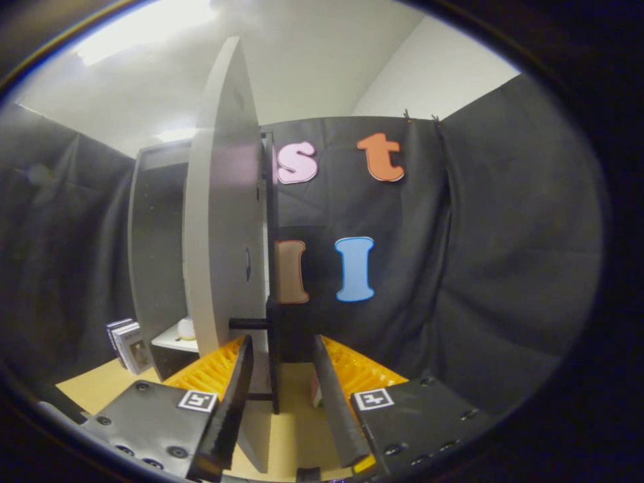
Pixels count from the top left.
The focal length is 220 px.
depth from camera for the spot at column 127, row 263 82.1 cm
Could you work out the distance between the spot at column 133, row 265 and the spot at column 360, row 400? 59.8 cm
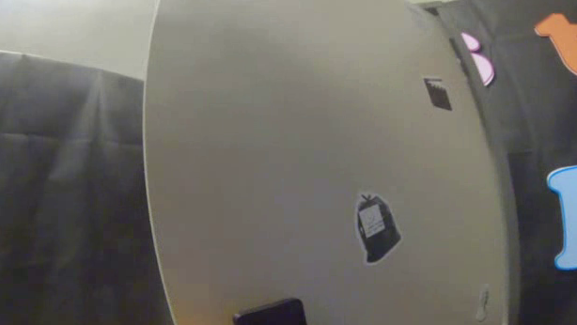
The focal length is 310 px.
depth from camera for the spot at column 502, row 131 66.9 cm
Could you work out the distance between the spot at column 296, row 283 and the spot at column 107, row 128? 101.8 cm
